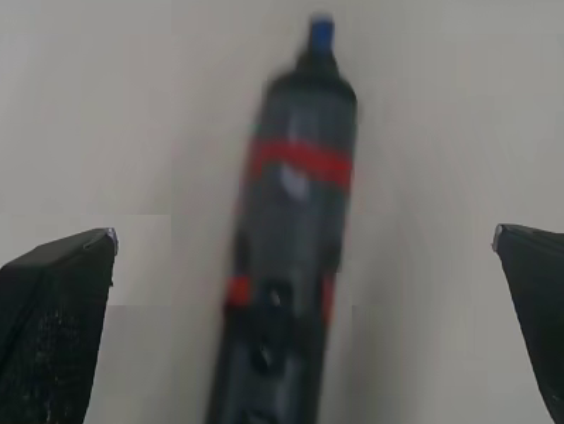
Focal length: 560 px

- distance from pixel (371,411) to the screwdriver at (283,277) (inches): 1.9
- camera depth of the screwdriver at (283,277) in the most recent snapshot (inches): 6.2
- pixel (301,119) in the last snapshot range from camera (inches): 6.7
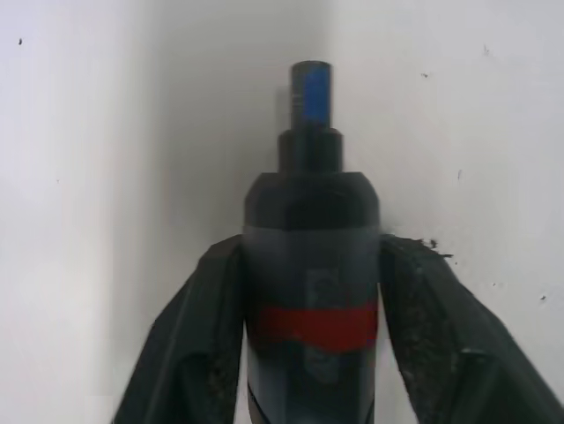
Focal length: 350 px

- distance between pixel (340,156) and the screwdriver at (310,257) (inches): 1.1
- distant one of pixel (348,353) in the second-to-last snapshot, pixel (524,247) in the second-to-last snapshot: pixel (348,353) in the second-to-last snapshot
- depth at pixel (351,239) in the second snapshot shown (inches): 3.1
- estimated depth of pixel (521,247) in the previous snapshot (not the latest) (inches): 3.7
